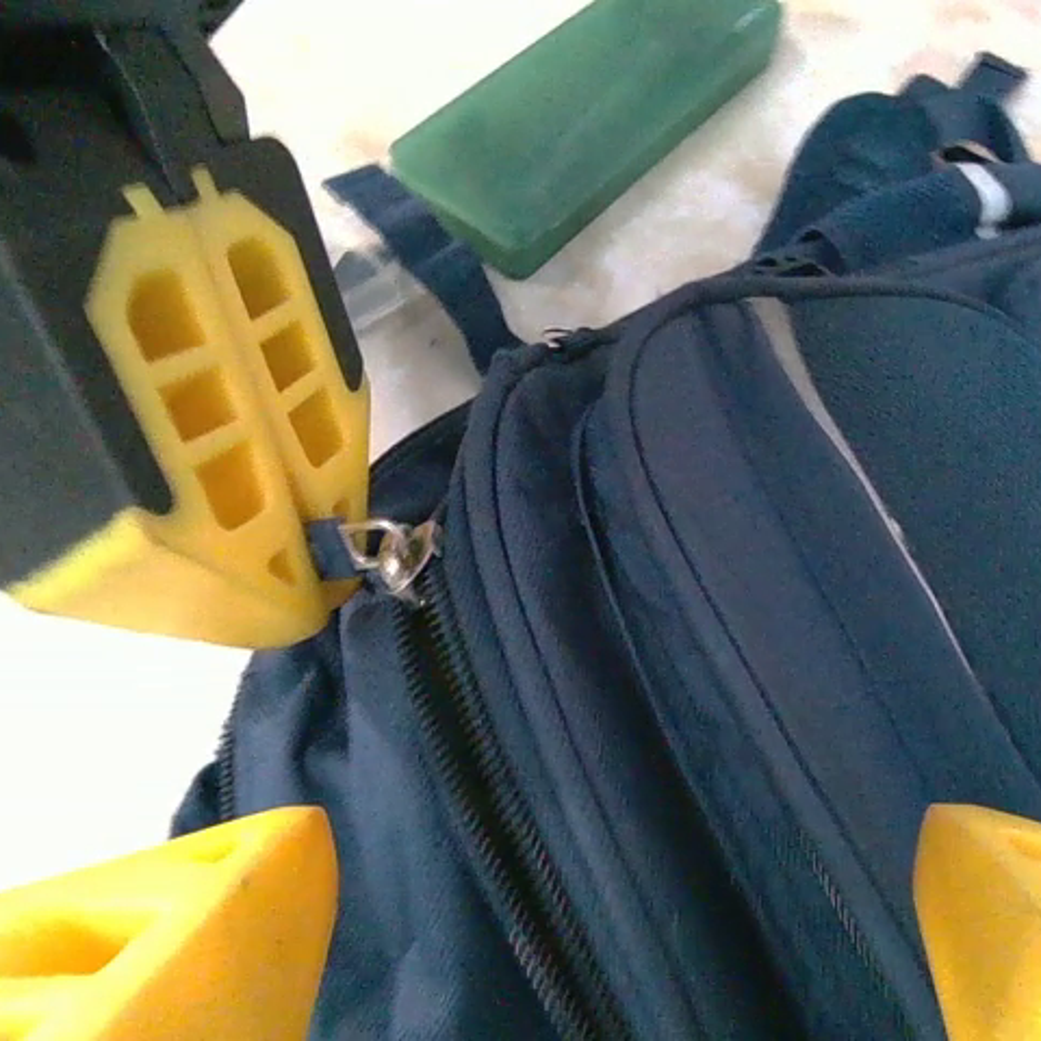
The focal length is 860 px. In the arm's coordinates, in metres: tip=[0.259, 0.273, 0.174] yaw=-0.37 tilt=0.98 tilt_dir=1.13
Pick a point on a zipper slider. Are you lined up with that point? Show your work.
Zipper slider: at (408, 547)
Going straight down, the gripper lands at: (569, 951)
Error right in the image: about -0.030 m
Error up in the image: about 0.045 m
Image right, in the arm's axes = (cos(yaw), sin(yaw)) = (cos(-0.37), sin(-0.37)) = (0.932, -0.362)
Image up, in the arm's axes = (-sin(yaw), cos(yaw)) = (0.362, 0.932)
Move = error right * image right + error up * image up = -0.030 * (0.932, -0.362) + 0.045 * (0.362, 0.932) = (-0.012, 0.053) m
Target = tip + move = (0.259, 0.273) + (-0.012, 0.053) = (0.247, 0.326) m
Length of the move = sqrt((-0.012)^2 + 0.053^2) = 0.054 m
Lined up (within 0.02 m)? 0.054 >= 0.02, so no
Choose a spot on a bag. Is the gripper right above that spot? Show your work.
Bag: at (768, 564)
Going straight down, the gripper lands at: (569, 951)
Error right in the image: about 0.031 m
Error up in the image: about 0.058 m
Image right, in the arm's axes = (cos(yaw), sin(yaw)) = (cos(-0.37), sin(-0.37)) = (0.932, -0.362)
Image up, in the arm's axes = (-sin(yaw), cos(yaw)) = (0.362, 0.932)
Move = error right * image right + error up * image up = 0.031 * (0.932, -0.362) + 0.058 * (0.362, 0.932) = (0.050, 0.043) m
Target = tip + move = (0.259, 0.273) + (0.050, 0.043) = (0.309, 0.316) m
Length of the move = sqrt(0.050^2 + 0.043^2) = 0.066 m
Lined up (within 0.02 m)? 0.066 >= 0.02, so no
